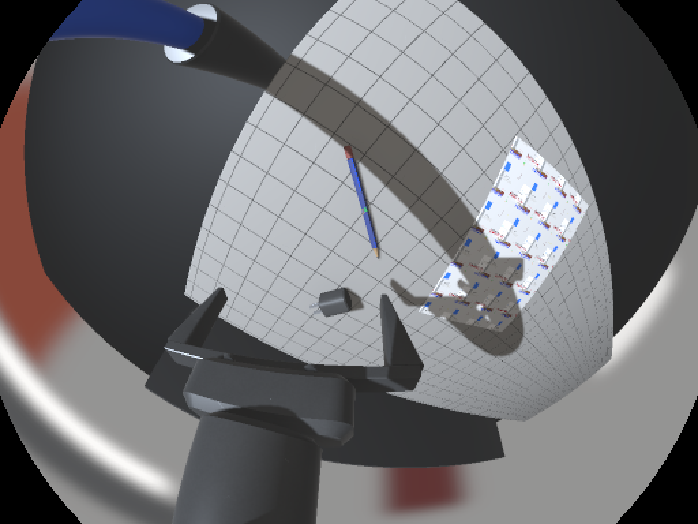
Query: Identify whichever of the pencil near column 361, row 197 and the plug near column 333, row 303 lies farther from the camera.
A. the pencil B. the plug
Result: B.
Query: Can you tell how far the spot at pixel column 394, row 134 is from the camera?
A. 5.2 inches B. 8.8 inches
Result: B.
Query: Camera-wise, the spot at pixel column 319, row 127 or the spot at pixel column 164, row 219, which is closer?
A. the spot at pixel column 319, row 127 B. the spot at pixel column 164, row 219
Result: A.
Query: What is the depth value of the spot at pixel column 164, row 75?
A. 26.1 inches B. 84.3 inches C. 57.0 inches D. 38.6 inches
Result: A.
